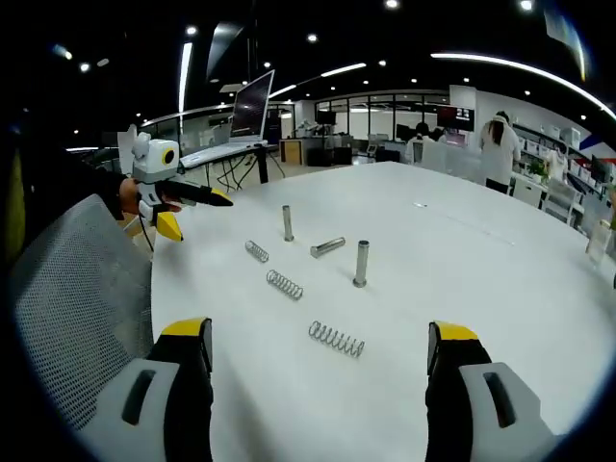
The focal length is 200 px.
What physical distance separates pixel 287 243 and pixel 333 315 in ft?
0.53

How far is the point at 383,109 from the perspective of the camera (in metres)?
4.78

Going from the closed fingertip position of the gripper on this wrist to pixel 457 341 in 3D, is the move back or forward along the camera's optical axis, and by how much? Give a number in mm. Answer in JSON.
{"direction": "back", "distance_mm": 54}

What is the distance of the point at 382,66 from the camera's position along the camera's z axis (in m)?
3.45

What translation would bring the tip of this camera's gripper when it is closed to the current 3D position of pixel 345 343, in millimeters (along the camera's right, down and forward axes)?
(23, 39, 44)

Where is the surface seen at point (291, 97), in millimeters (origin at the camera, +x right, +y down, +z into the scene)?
(-737, -4119, 5093)

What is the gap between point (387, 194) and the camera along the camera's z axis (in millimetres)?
540

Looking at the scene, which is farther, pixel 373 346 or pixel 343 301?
pixel 343 301

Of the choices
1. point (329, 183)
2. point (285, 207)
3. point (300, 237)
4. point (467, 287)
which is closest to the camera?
point (467, 287)

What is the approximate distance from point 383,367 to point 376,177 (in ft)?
2.29

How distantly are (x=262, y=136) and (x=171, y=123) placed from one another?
227.76 inches

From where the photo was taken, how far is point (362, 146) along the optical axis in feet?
17.80

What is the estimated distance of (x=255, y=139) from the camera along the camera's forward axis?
574 millimetres

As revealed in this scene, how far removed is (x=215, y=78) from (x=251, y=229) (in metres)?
5.35

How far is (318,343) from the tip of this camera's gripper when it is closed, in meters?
0.06

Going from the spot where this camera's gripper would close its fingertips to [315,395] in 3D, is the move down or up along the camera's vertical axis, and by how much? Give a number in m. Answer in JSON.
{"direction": "down", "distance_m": 0.064}

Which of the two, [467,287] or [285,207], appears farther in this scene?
[285,207]

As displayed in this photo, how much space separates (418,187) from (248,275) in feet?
1.99

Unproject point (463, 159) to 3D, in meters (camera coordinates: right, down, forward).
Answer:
(0.998, -0.513, 1.046)

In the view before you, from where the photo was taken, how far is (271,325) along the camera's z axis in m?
0.19

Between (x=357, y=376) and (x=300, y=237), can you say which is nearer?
(x=357, y=376)

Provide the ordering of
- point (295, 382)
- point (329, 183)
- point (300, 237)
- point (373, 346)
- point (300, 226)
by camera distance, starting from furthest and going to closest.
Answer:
point (329, 183), point (300, 226), point (300, 237), point (373, 346), point (295, 382)

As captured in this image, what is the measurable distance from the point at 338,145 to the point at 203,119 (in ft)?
12.47

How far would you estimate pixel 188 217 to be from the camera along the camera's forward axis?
0.47 m

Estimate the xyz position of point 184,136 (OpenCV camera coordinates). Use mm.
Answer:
(-3555, -2677, 4208)

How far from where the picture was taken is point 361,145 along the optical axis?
213.04 inches

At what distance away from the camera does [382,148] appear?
426.9 cm
